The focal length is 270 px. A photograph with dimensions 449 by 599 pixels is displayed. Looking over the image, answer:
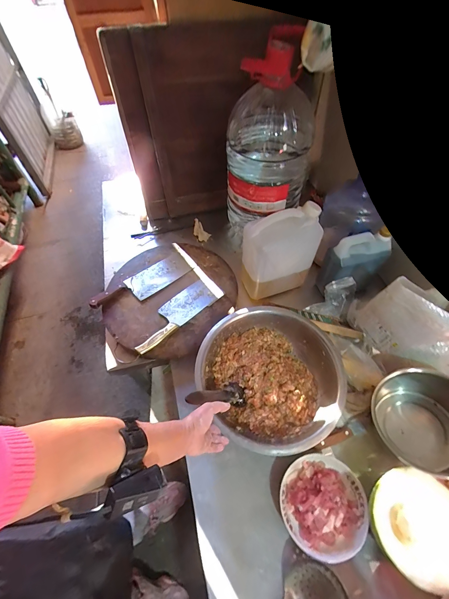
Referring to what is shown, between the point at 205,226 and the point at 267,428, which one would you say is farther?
the point at 205,226

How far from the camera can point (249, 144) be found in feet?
2.76

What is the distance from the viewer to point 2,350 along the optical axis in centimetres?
135.6

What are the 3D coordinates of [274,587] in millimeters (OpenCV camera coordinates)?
(95, 542, 518)

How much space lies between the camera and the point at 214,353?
0.73 meters

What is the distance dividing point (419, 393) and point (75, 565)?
2.484 feet

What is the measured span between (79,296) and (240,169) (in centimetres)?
107.6

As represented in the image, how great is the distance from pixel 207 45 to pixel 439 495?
1.20 meters

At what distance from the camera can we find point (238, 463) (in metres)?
0.64

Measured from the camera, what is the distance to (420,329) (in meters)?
0.59

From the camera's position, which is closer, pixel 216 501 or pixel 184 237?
pixel 216 501

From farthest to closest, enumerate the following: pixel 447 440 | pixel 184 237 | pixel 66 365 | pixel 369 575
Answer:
pixel 66 365, pixel 184 237, pixel 447 440, pixel 369 575

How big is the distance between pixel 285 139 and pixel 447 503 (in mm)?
866

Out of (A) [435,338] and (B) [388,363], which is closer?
(A) [435,338]

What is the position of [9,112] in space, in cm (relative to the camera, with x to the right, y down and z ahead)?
(-145.2, -126.4, 186.1)

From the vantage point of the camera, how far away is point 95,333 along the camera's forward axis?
4.670 feet

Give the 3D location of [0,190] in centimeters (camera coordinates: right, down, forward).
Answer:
(-133.4, -64.9, 164.0)

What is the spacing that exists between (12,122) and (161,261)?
6.497ft

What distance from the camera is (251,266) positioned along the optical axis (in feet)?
2.50

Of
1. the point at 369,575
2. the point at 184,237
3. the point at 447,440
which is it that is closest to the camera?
the point at 369,575

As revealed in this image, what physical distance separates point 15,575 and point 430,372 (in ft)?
2.45

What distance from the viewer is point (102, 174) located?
2.16m

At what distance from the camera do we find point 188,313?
0.78 metres
